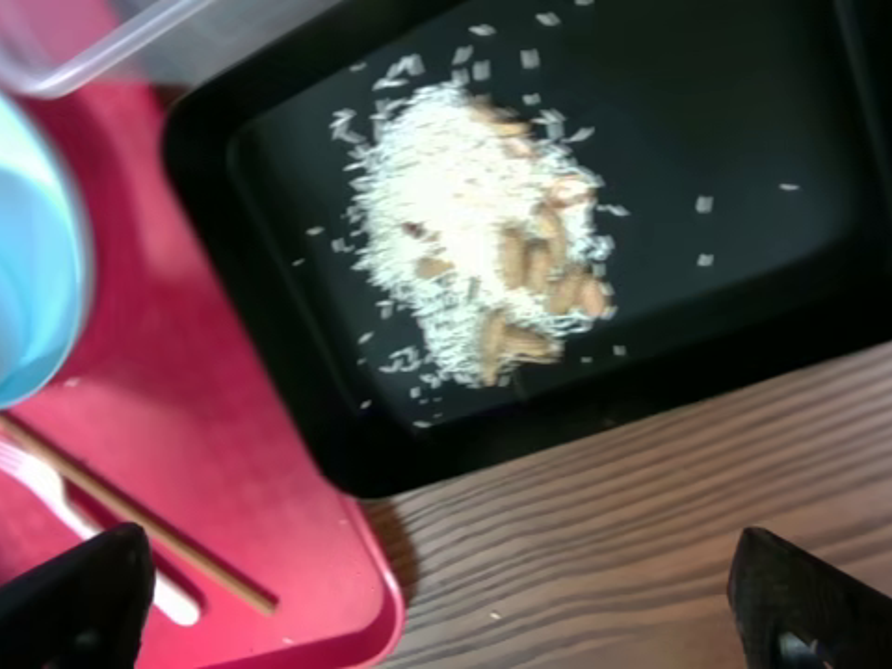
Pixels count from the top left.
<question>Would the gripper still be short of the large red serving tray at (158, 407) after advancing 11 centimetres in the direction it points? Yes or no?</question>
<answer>Yes</answer>
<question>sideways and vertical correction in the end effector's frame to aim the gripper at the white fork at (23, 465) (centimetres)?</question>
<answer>left 24.5, down 14.4</answer>
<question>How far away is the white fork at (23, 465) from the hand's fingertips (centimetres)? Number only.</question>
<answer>35.4</answer>
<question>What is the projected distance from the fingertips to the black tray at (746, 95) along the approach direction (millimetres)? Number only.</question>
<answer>178</answer>
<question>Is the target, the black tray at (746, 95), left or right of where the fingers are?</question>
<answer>right</answer>
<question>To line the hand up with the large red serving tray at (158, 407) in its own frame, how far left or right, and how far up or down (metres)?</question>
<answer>left 0.154, down 0.101</answer>
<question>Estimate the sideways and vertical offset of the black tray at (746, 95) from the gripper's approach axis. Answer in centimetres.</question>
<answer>right 11.7, up 5.9</answer>
